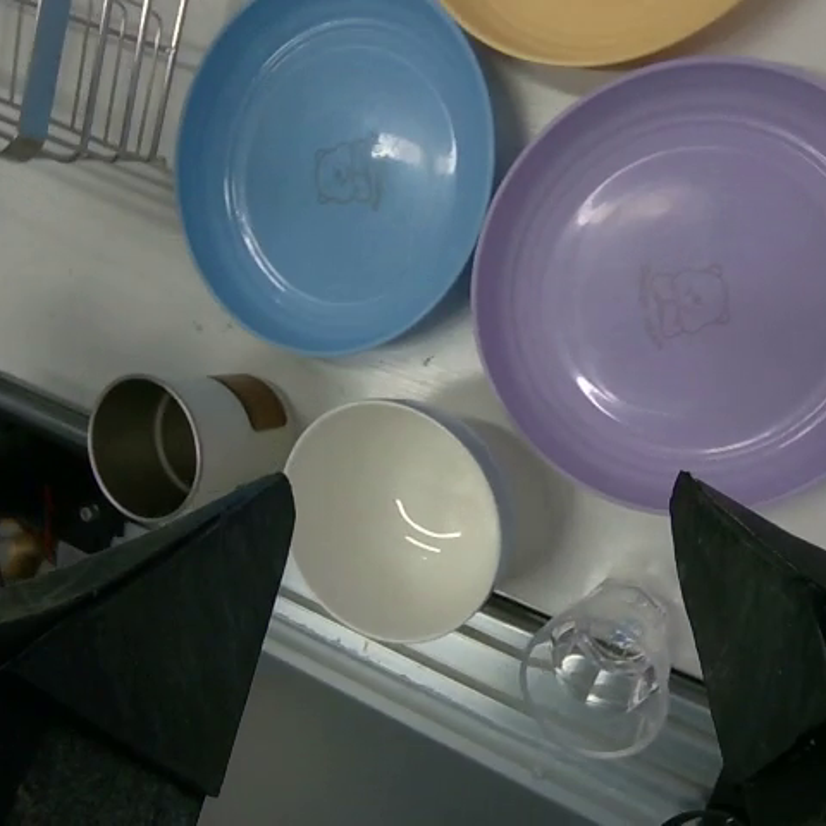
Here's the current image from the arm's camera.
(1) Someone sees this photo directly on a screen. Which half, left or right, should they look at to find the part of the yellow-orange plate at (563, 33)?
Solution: right
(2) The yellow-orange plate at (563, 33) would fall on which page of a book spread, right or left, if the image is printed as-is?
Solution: right
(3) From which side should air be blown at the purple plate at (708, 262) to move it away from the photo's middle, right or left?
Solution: left
